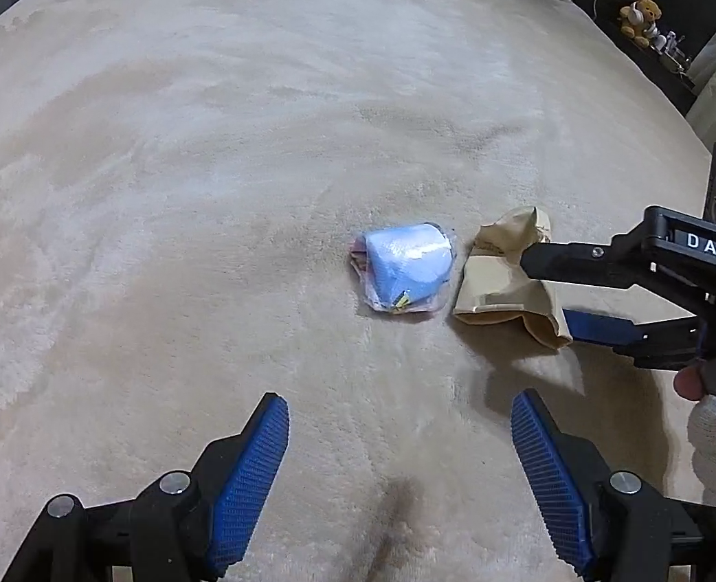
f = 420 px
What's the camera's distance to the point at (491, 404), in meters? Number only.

0.206

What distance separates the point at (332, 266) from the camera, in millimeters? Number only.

216

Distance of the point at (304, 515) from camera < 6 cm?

No.

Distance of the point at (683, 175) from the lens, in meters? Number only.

0.549

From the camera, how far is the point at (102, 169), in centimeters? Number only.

20.1

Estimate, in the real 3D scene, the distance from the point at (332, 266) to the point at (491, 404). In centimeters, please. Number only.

10.8

